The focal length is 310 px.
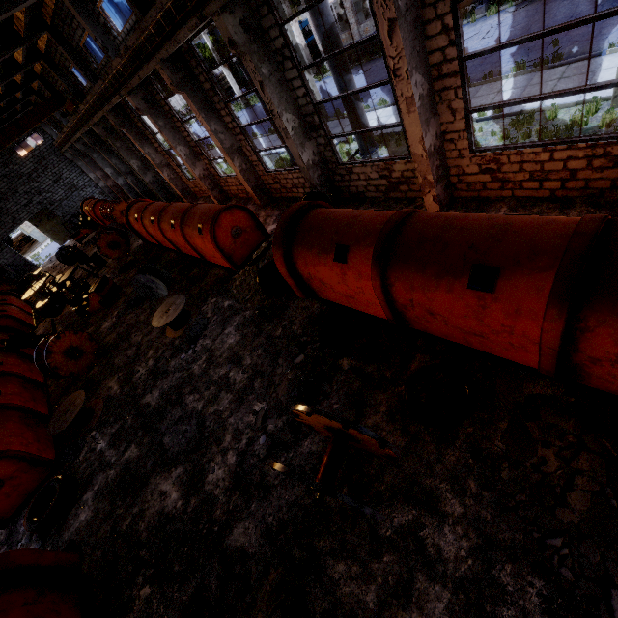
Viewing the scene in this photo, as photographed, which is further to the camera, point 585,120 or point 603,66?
point 603,66

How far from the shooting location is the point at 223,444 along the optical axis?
305 inches

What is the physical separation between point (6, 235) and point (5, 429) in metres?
32.6

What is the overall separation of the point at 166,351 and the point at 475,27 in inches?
961

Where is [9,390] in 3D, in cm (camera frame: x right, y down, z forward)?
(-1177, 320, 1212)

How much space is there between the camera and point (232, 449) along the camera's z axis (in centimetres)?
746

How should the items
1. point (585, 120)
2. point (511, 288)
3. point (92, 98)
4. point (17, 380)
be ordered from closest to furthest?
point (511, 288) → point (585, 120) → point (17, 380) → point (92, 98)

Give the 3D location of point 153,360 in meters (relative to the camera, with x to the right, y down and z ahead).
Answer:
(-5.78, 1.91, 11.45)

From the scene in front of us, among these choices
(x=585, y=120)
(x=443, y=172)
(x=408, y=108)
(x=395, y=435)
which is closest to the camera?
(x=395, y=435)

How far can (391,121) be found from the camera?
15.6m

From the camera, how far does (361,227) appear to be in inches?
263

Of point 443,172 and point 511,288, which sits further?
point 443,172

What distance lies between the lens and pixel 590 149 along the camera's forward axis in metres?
6.25

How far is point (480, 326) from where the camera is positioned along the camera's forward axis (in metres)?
5.36

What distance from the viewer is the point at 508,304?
4.67 metres

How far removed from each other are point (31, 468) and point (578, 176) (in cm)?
1680

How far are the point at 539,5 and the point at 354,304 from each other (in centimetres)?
2032

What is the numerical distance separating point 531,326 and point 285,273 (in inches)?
230

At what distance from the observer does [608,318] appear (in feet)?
12.6

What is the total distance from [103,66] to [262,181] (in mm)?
10055

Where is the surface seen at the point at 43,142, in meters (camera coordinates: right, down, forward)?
(-27.44, -17.24, 31.98)

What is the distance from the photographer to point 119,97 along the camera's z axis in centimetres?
1482

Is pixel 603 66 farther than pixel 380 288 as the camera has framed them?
Yes
